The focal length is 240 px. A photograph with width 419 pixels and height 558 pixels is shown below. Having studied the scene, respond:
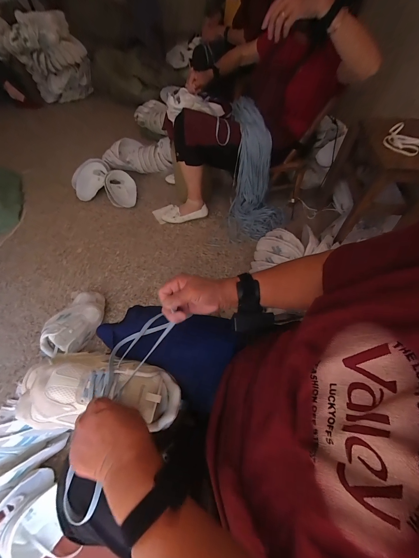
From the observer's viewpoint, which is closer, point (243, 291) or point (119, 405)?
point (119, 405)

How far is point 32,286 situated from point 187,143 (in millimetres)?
872

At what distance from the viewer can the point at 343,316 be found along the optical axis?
0.241 m

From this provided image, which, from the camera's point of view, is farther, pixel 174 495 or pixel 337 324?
pixel 174 495

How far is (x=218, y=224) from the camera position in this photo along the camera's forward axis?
121.1 centimetres

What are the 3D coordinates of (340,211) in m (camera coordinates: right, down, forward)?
(0.653, -0.336, 1.205)

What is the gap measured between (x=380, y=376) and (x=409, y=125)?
1.029m

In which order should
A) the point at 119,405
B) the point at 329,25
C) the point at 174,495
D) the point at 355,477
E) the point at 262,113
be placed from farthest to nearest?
the point at 262,113 → the point at 329,25 → the point at 174,495 → the point at 119,405 → the point at 355,477

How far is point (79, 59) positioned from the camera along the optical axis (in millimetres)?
1979

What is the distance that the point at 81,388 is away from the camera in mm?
377

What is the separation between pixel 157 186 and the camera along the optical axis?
1.369 metres

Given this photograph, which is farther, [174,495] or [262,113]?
[262,113]

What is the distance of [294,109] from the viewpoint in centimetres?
84.2

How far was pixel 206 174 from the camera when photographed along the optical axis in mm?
1224

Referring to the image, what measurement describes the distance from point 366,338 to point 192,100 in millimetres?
1045

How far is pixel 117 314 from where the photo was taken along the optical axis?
38.06 inches

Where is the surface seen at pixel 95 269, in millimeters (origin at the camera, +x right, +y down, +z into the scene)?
(-506, -41, 1069)

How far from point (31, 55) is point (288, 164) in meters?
2.178

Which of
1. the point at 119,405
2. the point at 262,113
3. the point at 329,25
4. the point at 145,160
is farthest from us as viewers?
the point at 145,160

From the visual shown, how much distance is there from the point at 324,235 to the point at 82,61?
2.447m

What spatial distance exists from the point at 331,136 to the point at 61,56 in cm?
208.2

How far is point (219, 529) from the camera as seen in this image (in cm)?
23.1

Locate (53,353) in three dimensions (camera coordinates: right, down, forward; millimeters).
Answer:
(-515, 248, 797)
